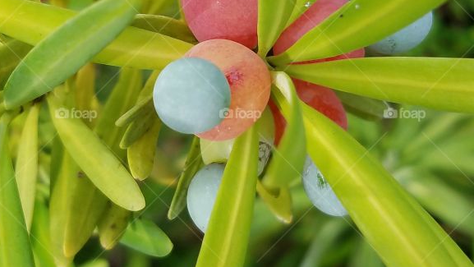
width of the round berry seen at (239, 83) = 0.01m
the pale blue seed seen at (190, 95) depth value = 0.11m
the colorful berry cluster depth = 0.12m
